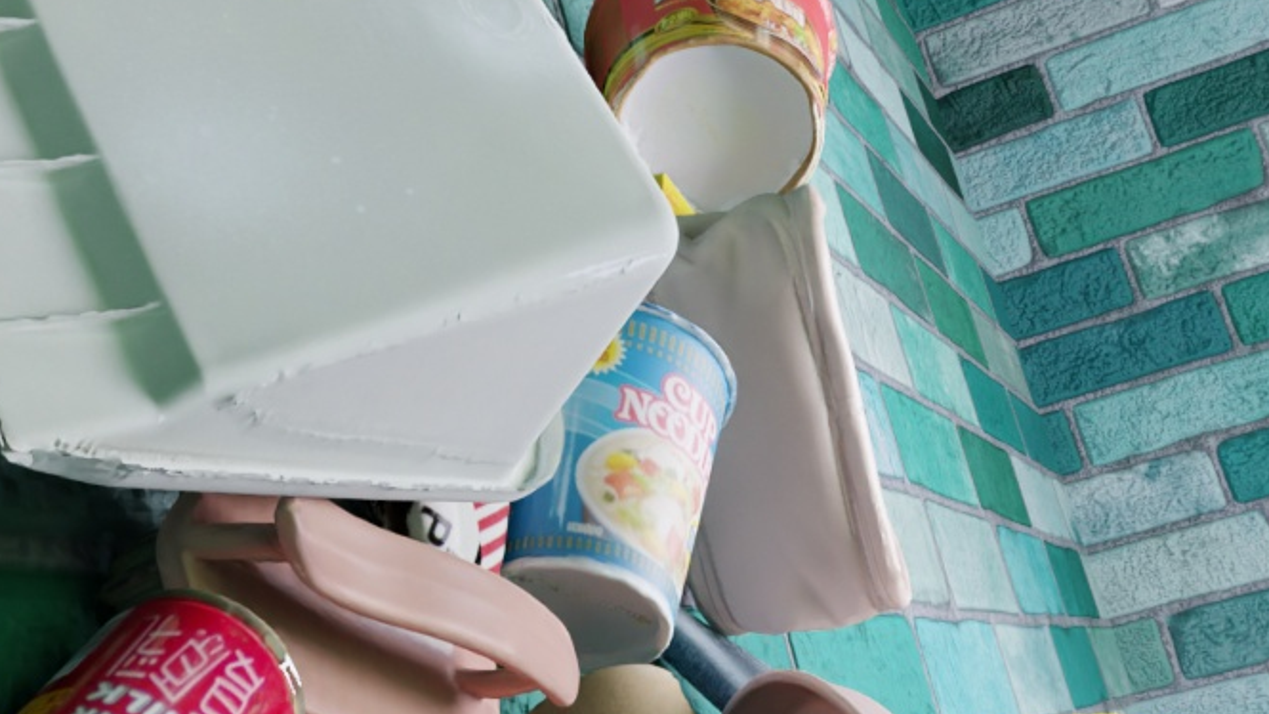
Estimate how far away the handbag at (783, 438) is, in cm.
84.3
